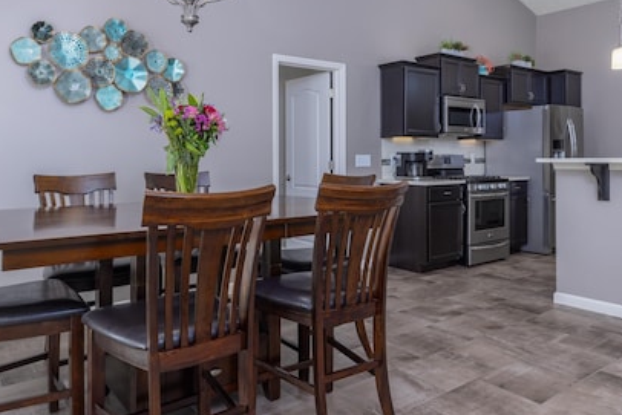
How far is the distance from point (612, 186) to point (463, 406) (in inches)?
87.9

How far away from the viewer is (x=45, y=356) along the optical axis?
2131mm

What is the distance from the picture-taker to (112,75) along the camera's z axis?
3.51 m

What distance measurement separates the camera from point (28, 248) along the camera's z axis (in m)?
1.54

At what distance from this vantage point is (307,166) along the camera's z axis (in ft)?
17.6

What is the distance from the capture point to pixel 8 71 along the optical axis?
10.3ft

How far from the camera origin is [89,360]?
174cm

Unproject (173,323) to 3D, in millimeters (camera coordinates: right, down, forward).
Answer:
(-436, 367, 1633)

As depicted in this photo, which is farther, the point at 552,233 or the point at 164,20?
the point at 552,233

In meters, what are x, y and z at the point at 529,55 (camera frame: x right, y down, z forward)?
(2.95, -2.07, 7.17)

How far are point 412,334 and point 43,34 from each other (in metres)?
3.04

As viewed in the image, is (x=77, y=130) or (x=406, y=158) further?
(x=406, y=158)

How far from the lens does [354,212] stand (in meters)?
1.83

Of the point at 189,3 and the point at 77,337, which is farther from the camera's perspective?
the point at 189,3

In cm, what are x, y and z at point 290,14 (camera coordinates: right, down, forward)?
(-19, -172, 452)

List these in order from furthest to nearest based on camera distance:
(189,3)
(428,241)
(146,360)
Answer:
(428,241), (189,3), (146,360)

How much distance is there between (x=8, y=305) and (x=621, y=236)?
3766mm

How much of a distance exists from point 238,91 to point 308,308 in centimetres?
270

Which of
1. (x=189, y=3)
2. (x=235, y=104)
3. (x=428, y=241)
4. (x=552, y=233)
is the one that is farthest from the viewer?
(x=552, y=233)

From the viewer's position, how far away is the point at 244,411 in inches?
65.8

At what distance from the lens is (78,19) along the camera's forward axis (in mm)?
3373

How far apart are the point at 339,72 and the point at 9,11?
114 inches

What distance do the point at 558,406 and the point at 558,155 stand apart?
4315 mm
